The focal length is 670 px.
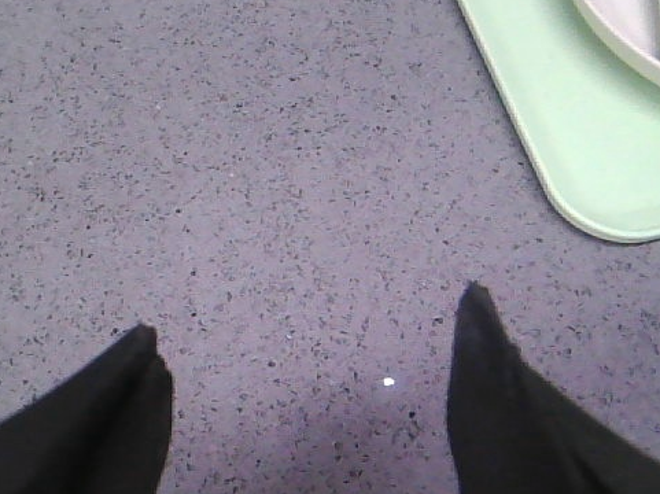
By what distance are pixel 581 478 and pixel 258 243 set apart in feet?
0.77

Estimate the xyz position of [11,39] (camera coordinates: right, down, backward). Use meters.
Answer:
(-0.171, -0.112, -0.359)

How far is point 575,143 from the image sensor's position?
1.060ft

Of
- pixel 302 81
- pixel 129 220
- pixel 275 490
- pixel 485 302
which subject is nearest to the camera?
pixel 485 302

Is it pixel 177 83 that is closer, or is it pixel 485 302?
pixel 485 302

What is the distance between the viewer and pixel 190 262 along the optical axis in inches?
11.74

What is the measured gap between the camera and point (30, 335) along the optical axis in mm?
283

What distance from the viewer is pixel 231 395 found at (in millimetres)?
271

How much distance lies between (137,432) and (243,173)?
228 millimetres

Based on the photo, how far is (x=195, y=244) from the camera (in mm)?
302

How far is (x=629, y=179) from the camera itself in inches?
12.36

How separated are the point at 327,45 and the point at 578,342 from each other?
0.637 ft

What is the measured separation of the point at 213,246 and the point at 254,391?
0.07 metres

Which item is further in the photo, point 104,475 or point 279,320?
point 279,320

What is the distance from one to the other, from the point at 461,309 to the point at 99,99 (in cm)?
27.6

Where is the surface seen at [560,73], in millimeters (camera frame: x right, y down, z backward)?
(117, -88, -343)

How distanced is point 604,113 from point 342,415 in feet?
0.64

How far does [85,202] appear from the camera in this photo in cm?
31.2

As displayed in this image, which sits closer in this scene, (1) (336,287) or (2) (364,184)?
(1) (336,287)

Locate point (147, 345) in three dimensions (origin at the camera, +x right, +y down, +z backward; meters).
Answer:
(-0.029, 0.015, -0.106)

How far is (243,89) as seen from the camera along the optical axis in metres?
0.34

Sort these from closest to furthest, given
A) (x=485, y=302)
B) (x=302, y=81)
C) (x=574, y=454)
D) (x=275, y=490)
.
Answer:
1. (x=574, y=454)
2. (x=485, y=302)
3. (x=275, y=490)
4. (x=302, y=81)

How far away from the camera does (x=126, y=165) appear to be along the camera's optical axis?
321 mm
